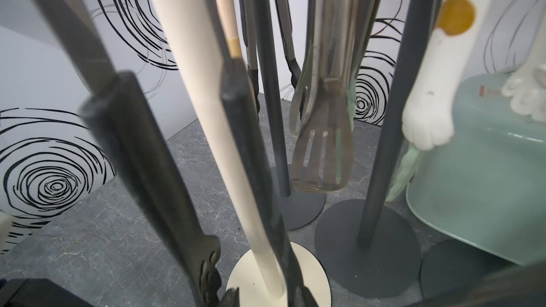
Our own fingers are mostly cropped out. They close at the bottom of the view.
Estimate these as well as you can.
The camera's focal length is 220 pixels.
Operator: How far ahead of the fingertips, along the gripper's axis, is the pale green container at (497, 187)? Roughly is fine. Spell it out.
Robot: thirteen centimetres
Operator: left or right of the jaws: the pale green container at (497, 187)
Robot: right
